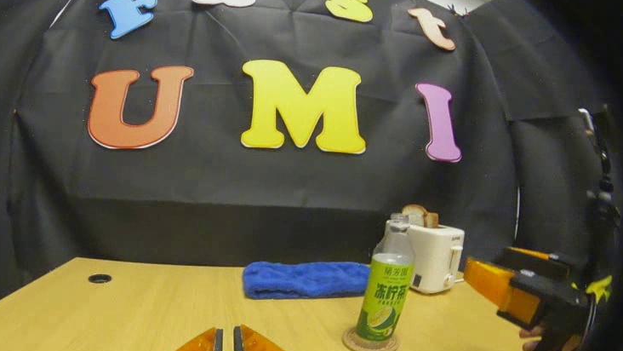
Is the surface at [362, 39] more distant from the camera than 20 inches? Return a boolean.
true
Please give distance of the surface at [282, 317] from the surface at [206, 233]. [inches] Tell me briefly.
12.5 inches
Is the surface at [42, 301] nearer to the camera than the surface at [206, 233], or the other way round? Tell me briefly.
Going with the surface at [42, 301].
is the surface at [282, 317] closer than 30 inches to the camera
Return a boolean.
true
